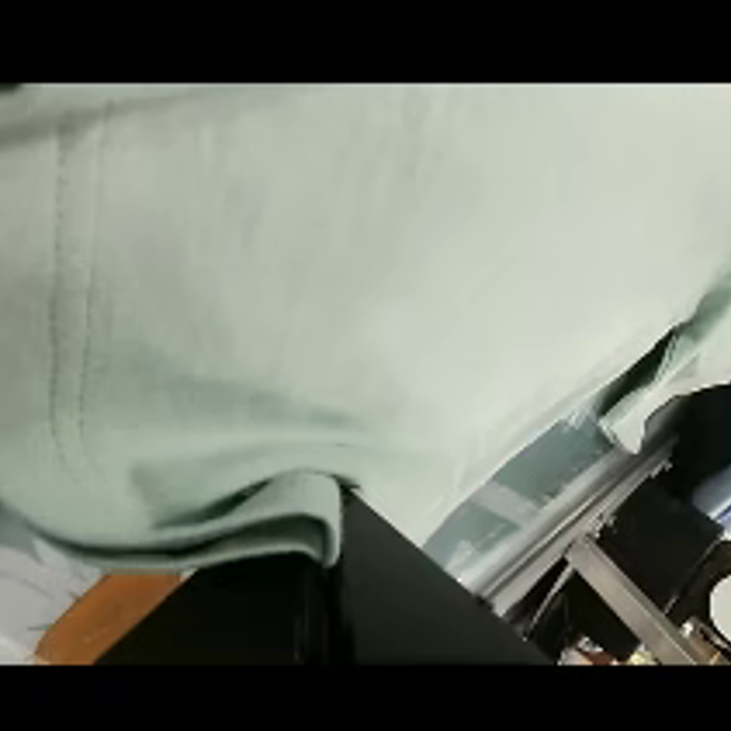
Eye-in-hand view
Query: Is the surface at (587, 632) located more distant from the camera compared to the surface at (57, 174)? Format: JSON
Result: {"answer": true}
Query: Which is the more faraway one, the surface at (718, 576) or the surface at (531, 524)? Format: JSON
Result: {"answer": "surface at (718, 576)"}
Query: I want to know how far the surface at (12, 310) is from the camera. (Unit: cm) Format: JSON
Result: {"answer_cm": 11.5}
Query: Say which is nearer to the lens: the surface at (625, 621) or the surface at (129, 119). Format: JSON
Result: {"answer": "surface at (129, 119)"}
Query: If you measured straight from the surface at (12, 310) to the surface at (625, 621) with a ruler, what would you get? (Unit: cm) Format: JSON
Result: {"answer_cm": 52.7}
